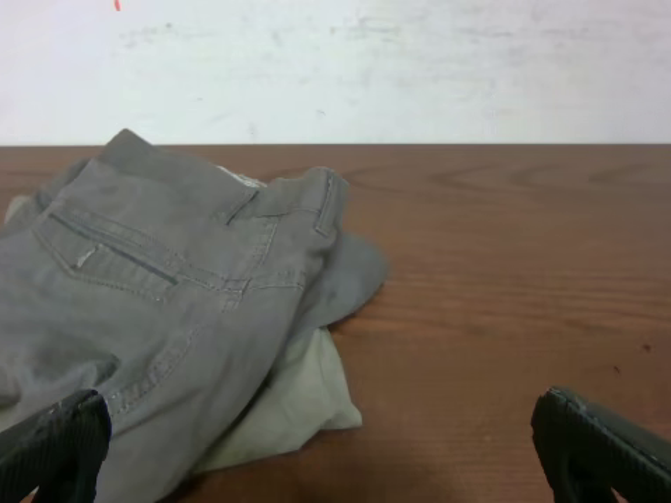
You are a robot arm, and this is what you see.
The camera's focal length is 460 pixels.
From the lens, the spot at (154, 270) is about 27 centimetres away.
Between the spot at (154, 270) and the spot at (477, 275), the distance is 26 centimetres.
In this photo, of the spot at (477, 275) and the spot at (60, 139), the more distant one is the spot at (60, 139).
